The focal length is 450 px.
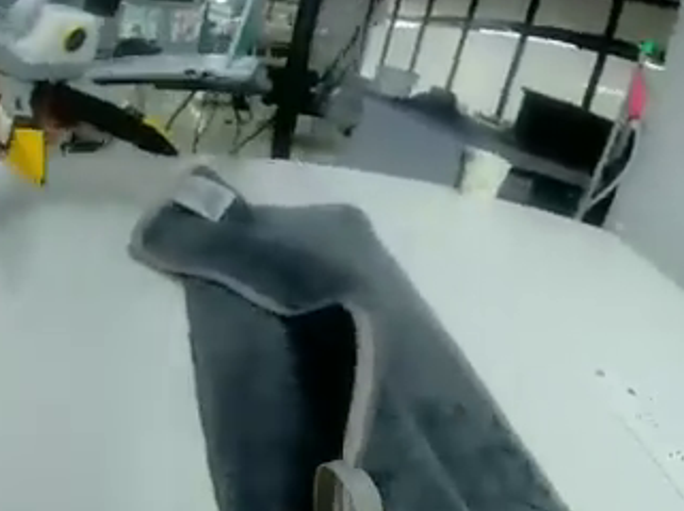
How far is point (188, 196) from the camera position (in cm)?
37.1

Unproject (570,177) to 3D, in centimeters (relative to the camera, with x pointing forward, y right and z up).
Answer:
(241.3, 132.9, 51.5)

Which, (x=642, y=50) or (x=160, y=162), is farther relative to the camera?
(x=642, y=50)

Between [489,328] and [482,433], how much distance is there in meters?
0.14

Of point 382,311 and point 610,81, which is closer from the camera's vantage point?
point 382,311

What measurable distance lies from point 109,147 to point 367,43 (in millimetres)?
6624

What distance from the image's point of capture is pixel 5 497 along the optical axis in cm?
12.7

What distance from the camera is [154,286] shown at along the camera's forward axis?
0.971 ft

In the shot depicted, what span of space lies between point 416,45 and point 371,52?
1.11 meters

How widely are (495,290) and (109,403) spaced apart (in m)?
0.36

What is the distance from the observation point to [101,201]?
41.2 cm

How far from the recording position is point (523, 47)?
3.86 m

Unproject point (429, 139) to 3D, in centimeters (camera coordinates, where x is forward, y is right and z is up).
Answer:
(231.9, 45.6, 62.9)

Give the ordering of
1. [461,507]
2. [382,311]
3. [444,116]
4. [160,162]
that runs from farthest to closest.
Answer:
[444,116] → [160,162] → [382,311] → [461,507]

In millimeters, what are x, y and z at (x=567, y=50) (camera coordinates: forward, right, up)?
(3380, 1963, 1939)

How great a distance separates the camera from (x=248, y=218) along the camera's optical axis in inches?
15.90

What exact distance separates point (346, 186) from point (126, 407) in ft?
1.57

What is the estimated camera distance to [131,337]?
24.1 centimetres

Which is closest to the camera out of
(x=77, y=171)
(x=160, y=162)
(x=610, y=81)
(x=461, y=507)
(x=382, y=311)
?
(x=461, y=507)

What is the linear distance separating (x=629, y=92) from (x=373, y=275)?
2.54 m

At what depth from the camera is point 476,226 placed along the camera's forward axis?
61.8 cm

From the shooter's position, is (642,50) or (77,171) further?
(642,50)

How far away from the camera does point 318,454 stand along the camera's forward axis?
0.19 meters
